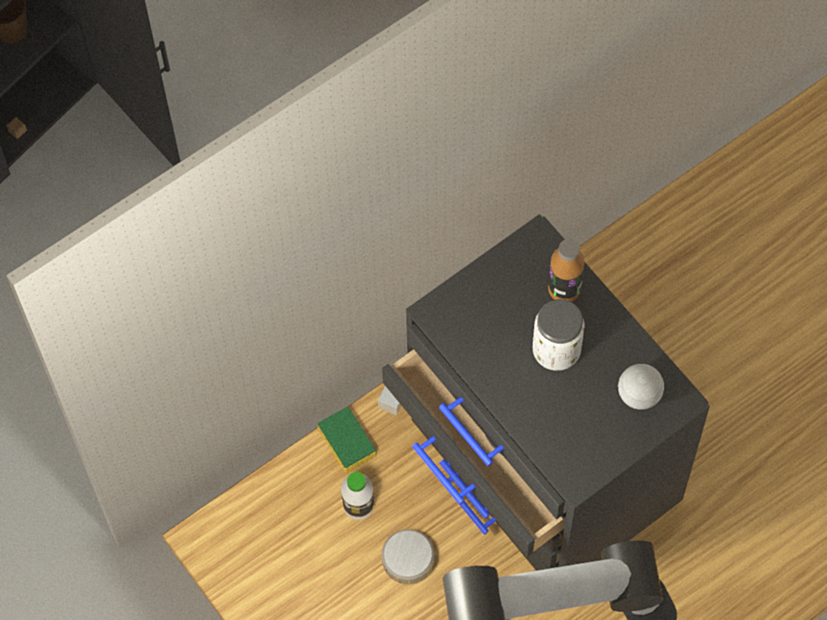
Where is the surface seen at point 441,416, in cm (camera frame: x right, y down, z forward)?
(4.3, 16.5, 368.1)

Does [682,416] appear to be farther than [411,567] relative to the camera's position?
No

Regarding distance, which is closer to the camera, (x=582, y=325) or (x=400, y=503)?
(x=582, y=325)

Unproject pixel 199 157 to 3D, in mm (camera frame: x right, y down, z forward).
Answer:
(-320, -228, 3561)

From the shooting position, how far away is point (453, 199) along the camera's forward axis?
170.05 inches

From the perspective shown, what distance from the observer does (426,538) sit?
3.843 m

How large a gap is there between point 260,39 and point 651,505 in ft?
5.696

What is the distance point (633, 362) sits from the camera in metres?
3.539

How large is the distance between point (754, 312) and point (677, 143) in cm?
90.0

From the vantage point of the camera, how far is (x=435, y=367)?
11.778ft

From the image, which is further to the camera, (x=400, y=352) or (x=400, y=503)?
(x=400, y=352)

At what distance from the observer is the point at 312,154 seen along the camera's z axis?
3.783 metres

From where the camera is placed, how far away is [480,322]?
3.567 meters

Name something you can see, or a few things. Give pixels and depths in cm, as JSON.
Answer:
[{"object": "block", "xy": [388, 402], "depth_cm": 393.8}, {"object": "ball", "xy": [640, 386], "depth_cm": 345.4}]

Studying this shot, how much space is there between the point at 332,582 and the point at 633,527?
49.5cm

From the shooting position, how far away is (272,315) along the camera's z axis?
165.44 inches

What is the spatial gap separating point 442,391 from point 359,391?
107.9 centimetres

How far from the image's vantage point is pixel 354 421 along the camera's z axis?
392.9 cm
